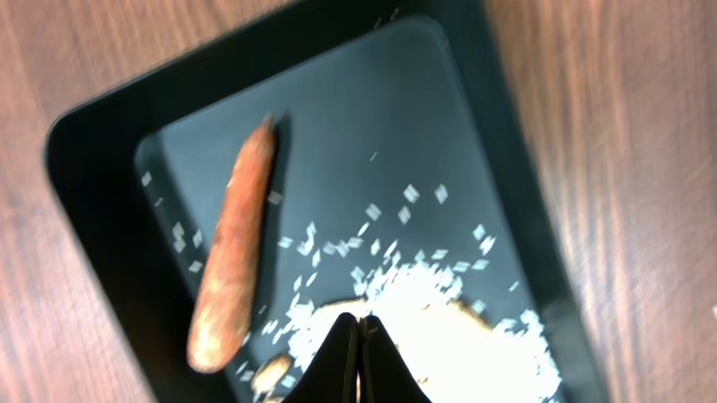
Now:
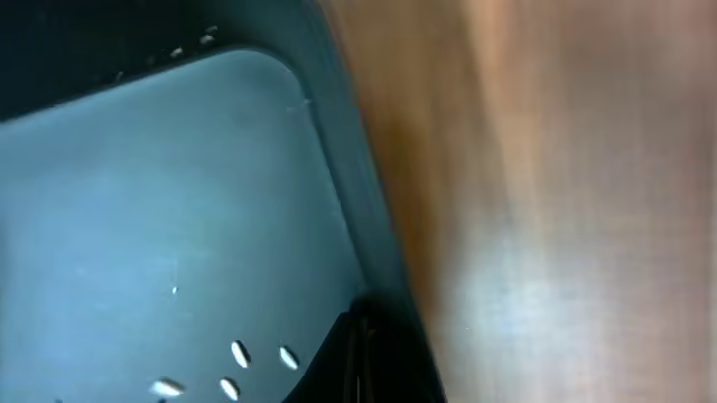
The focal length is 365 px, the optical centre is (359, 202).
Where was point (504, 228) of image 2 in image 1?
[606, 116]
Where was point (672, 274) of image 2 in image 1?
out of view
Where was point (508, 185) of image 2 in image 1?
[610, 88]
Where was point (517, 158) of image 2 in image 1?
[617, 71]
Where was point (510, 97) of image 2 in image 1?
[614, 33]
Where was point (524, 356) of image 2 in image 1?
[616, 200]
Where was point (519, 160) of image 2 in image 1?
[618, 72]
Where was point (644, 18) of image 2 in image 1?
out of view
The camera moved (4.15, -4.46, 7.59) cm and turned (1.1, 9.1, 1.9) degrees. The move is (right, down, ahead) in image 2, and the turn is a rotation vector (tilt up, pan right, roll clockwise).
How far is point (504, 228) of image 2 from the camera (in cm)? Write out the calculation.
Match in image 1: (606, 116)
Lens distortion: small
Without the rotation = (606, 116) rotated by (-1.1, -9.1, -1.9) degrees = (526, 124)
Disparity in y = 124 - 228 = -104 px
Pixels from centre = 124 - 202 = -78 px
Depth = (focal length * move down - pixels from centre * move ahead) / disparity = (365 * (-4.46) - (-78) * 7.59) / (-104) = (-1627.9 - (-592.02)) / (-104) = -1035.88 / (-104) = 10.0 cm
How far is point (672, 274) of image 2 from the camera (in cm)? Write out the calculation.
Match in image 1: out of view, so can't triangulate
Estimated depth ~ 9.9 cm
